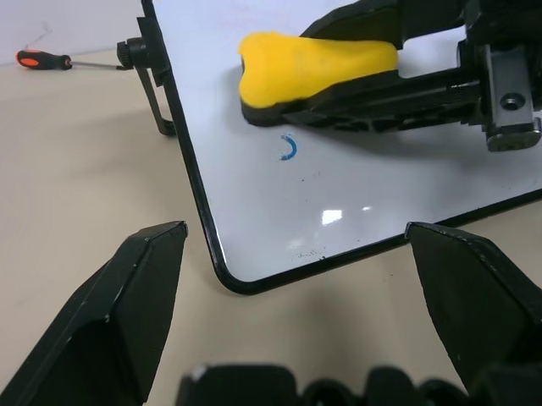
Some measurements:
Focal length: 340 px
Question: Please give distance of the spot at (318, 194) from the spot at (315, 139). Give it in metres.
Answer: 0.03 m

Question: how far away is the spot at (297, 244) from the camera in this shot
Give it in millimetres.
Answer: 138 mm

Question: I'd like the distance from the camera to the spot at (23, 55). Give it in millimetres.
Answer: 341 mm

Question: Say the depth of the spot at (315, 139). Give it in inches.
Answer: 6 in

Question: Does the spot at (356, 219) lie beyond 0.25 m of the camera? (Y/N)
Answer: N

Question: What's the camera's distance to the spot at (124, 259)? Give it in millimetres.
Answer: 70 mm

